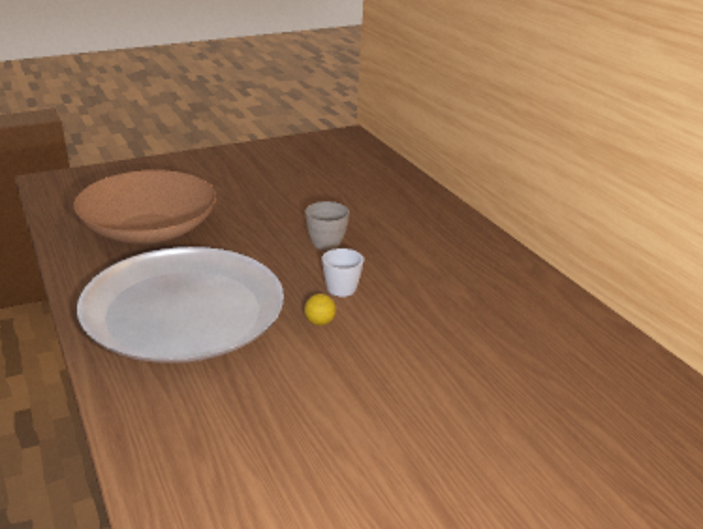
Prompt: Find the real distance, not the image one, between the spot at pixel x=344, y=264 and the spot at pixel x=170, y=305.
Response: approx. 24cm

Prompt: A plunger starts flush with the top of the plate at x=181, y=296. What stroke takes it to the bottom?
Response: approx. 2cm

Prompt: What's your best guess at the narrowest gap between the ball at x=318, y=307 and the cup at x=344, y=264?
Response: approx. 4cm

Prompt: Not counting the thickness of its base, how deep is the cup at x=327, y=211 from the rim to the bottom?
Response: approx. 5cm

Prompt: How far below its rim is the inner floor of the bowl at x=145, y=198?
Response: approx. 5cm

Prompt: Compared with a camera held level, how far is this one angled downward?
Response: approx. 30 degrees

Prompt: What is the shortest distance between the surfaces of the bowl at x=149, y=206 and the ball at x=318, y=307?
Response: approx. 23cm

